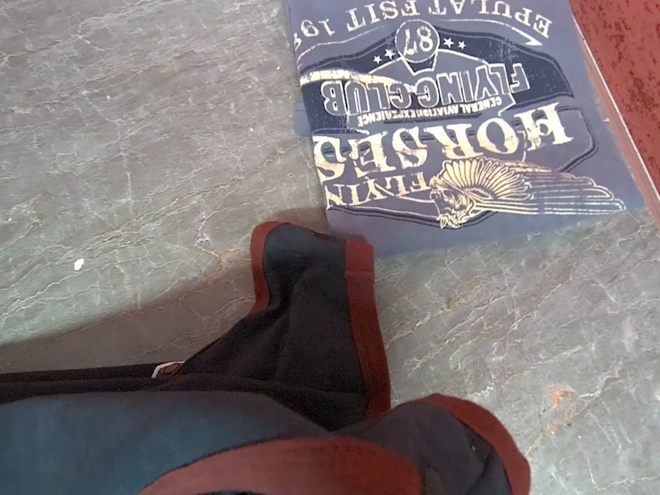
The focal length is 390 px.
Please report the distance between the lens and the spot at pixel (123, 187). I need it in centimeters.

I'd estimate 32.9 centimeters.

Please report the distance between the lens and the spot at pixel (303, 182). I need it in centimeters.

I'd estimate 32.5 centimeters.

Please report the distance between the lens and the spot at pixel (171, 108). I need it in centimeters.

I'd estimate 35.3 centimeters.

Please report the distance between the lens and the spot at pixel (525, 416). I need it in centimeters.

I'd estimate 25.1 centimeters.

Please report the distance between the lens and the spot at pixel (429, 298). I need it in centimeters.

I'd estimate 28.6 centimeters.

Please report the distance between the lens and the spot at pixel (117, 166). I need it in centimeters.

I'd estimate 33.6 centimeters.

